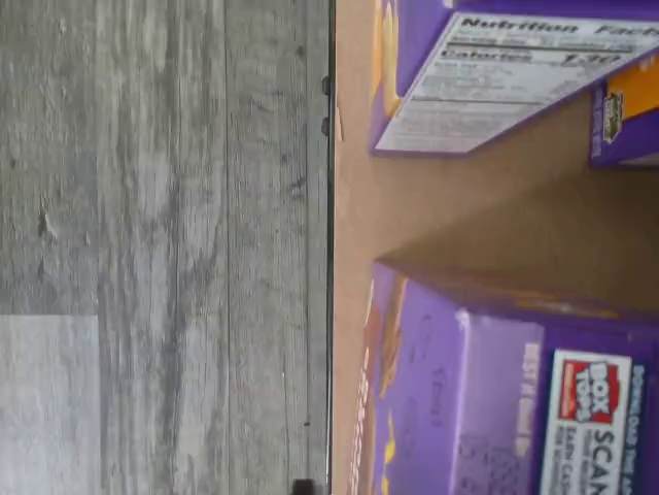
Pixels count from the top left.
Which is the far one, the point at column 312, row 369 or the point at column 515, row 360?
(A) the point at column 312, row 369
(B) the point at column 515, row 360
(A)

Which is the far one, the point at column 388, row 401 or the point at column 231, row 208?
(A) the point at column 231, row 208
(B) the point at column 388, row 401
(A)

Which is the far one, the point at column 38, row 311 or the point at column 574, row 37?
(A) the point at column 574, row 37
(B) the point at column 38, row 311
(B)

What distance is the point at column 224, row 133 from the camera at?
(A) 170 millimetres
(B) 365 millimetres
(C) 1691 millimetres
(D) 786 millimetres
(B)

